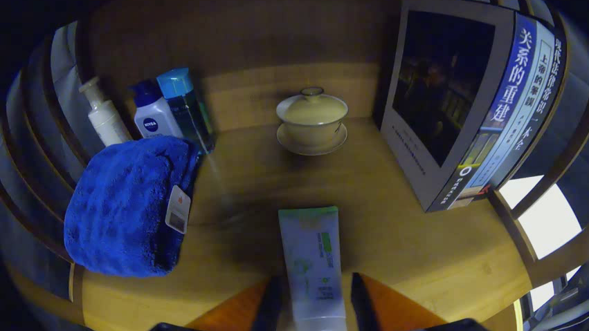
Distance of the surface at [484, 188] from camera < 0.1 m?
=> no
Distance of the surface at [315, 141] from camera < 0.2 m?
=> no
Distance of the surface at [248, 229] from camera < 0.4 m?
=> yes
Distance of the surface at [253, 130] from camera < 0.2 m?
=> no
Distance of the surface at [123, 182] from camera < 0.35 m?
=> yes
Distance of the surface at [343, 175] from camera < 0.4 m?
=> yes
